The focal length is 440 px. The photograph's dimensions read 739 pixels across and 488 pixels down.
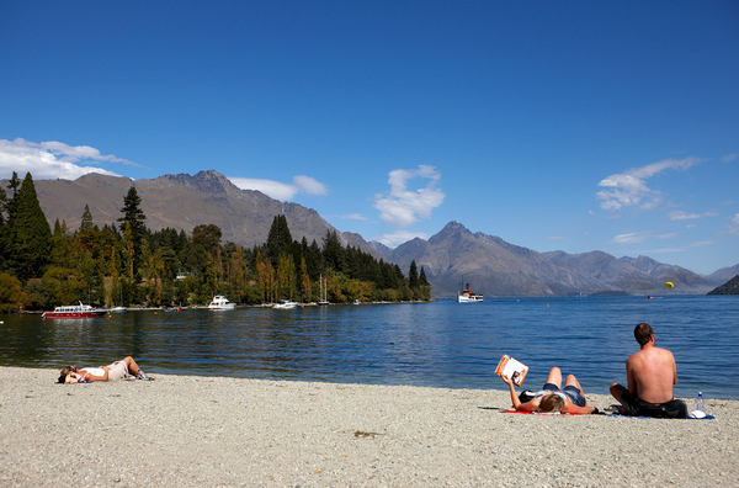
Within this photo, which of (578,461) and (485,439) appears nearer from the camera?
(578,461)

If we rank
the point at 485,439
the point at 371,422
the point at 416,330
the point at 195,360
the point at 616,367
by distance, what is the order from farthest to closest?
the point at 416,330 → the point at 195,360 → the point at 616,367 → the point at 371,422 → the point at 485,439

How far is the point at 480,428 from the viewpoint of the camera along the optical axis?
989 centimetres

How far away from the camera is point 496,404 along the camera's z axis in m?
13.9

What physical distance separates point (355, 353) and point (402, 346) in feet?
18.4

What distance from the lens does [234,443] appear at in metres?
8.69

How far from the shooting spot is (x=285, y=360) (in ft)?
95.1

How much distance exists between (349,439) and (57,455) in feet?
17.2

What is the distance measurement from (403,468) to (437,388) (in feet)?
37.6

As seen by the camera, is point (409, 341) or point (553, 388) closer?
point (553, 388)

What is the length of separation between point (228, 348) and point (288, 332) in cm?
1648

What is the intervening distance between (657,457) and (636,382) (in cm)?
325

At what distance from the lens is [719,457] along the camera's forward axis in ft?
24.6

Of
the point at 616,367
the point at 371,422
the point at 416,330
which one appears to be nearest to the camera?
the point at 371,422

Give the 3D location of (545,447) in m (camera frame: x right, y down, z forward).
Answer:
(3.25, 3.77, 8.11)

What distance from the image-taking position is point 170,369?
25.0 metres

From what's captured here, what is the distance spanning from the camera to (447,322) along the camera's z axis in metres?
72.9

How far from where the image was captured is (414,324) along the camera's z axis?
67188 millimetres

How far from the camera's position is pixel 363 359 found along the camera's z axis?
2959 cm

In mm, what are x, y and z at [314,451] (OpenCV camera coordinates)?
(-1006, 3808, 8047)

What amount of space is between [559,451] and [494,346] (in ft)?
94.1

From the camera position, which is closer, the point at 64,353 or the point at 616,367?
the point at 616,367

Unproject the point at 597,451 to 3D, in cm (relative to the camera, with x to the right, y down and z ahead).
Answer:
(409, 372, 786)
